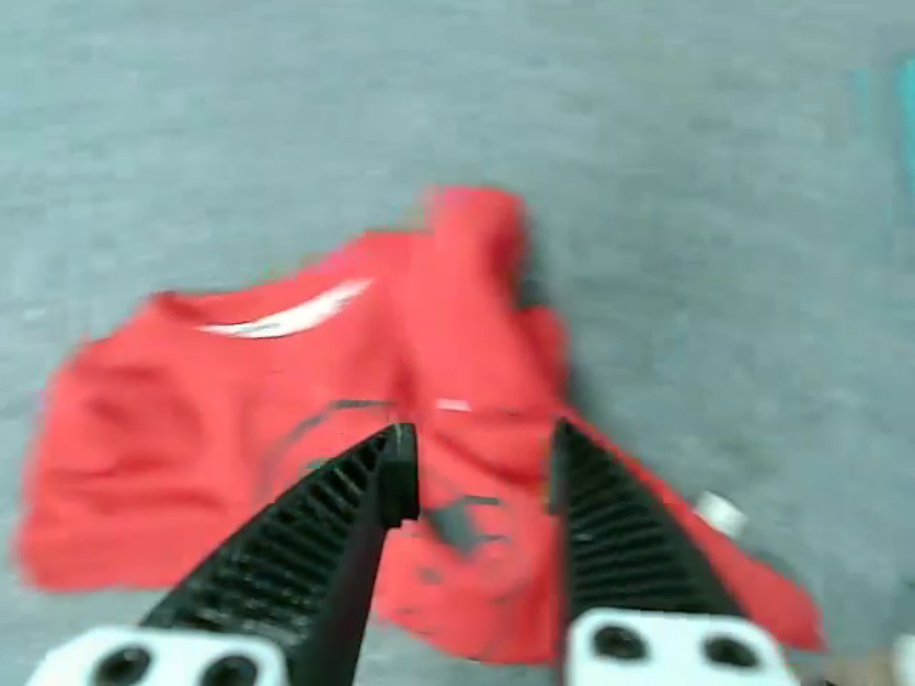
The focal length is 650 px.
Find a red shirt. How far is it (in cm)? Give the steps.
Position in the image: (186, 418)
Edges: (412, 631), (484, 191)
Size in the image = √((484 - 412)² + (631 - 191)²) = 446 px
Real size ≈ 21.1 cm
Distance = focal length × real size / size in the image = 650 × 21.1 / 446 = 30.8 cm
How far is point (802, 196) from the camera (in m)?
0.346
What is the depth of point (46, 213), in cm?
37.2
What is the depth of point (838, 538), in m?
0.308
